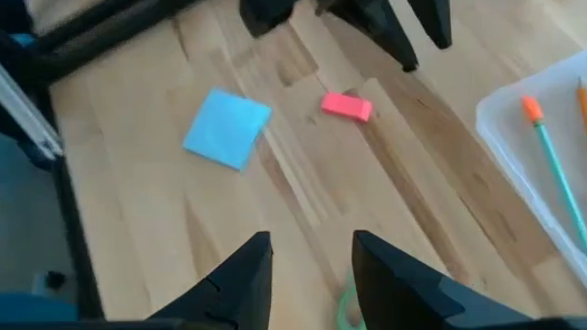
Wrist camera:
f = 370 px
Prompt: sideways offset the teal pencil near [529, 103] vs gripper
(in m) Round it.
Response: right 0.21 metres

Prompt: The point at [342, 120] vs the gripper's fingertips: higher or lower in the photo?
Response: higher

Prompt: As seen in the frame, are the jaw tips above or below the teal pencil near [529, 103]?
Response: below

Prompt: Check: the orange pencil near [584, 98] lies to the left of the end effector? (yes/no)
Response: no

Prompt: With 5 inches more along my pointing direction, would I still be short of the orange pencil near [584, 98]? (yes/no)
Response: yes

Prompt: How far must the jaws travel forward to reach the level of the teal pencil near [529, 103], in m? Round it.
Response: about 0.24 metres

